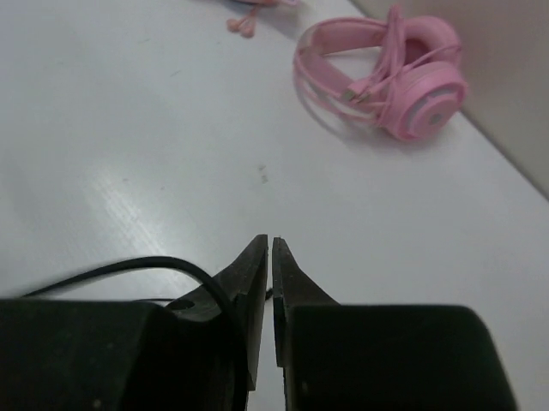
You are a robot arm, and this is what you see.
To find the headphones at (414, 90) in a copy of this photo flipped top-to-bottom, should you look on the right or left?

Right.

If one sentence says the earcup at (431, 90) is not left of centre and another says the earcup is not right of centre, which sentence is correct, the second or the first?

The first.

